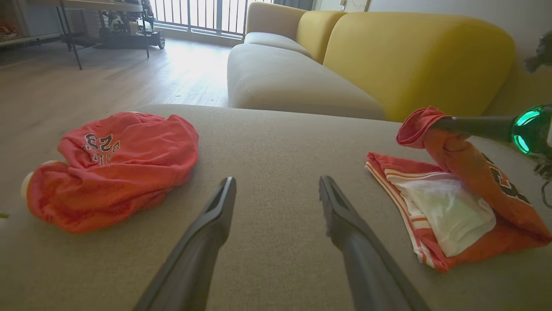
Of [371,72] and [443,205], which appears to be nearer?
[443,205]

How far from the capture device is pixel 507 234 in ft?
0.808

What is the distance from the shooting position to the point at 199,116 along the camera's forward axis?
40.4cm

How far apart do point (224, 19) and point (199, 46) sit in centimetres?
77.7

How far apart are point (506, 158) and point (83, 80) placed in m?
2.163

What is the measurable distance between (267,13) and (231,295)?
300.3 centimetres

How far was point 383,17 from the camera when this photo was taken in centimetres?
98.5

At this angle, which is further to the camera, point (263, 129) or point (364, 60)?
point (364, 60)

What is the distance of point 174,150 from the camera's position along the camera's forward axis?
235 mm

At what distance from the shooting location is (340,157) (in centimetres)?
34.2

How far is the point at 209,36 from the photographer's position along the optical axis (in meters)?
3.323

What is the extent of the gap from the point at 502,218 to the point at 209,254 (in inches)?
14.40

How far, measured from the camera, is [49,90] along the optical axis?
3.918ft

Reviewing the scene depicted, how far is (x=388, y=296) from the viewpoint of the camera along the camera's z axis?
0.173ft

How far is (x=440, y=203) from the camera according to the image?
0.823 feet

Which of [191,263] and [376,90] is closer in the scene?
[191,263]

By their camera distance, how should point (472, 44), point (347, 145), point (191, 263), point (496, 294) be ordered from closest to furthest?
point (191, 263)
point (496, 294)
point (347, 145)
point (472, 44)

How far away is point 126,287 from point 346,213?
0.606 feet

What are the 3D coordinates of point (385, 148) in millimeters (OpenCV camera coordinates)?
(202, -30, 392)

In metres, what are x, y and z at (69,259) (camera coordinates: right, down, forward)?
(-0.175, 0.080, 0.169)

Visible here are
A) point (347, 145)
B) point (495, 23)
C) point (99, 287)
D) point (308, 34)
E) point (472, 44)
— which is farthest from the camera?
point (308, 34)

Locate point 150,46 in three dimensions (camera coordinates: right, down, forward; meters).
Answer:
(-1.540, -1.458, 2.520)

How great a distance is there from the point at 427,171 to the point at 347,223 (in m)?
0.313
